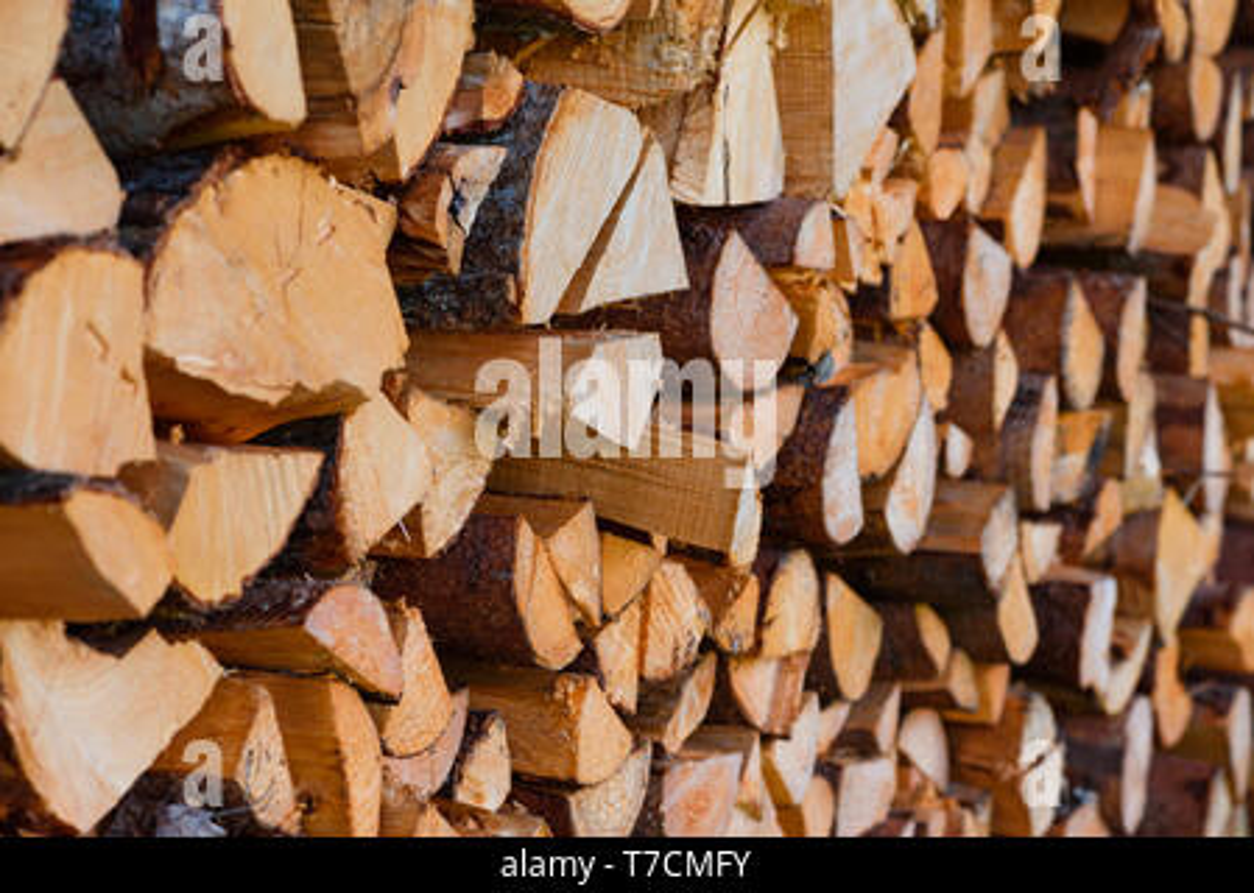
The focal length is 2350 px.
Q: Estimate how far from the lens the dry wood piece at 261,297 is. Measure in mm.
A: approx. 1250 mm
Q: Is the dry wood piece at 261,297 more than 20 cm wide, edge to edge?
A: nope
